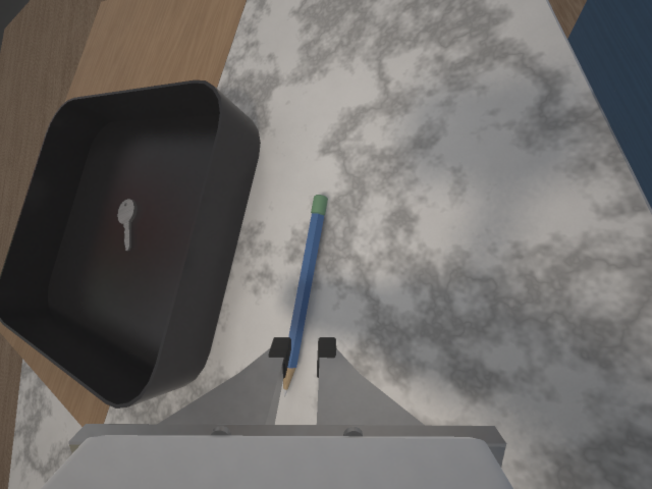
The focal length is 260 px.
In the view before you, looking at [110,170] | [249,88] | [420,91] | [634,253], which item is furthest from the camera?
[110,170]

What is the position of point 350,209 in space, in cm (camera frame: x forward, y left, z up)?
(17.5, -1.7, 2.3)

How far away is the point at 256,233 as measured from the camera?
8.01 inches

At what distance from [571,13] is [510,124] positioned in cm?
138.1

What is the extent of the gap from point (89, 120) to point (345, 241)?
0.346m

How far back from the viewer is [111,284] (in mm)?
260

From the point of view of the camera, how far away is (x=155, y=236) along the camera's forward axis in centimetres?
24.5

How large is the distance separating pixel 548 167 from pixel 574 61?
0.193 ft

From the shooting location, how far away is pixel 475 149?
151mm

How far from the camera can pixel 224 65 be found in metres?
0.251

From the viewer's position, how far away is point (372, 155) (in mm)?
176

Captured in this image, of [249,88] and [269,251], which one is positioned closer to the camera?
[269,251]

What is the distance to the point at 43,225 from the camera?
0.296 meters

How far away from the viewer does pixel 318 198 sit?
0.575 ft

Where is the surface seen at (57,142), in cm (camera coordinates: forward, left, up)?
(29.6, 30.1, 11.5)

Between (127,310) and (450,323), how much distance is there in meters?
0.271

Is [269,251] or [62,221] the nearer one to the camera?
[269,251]
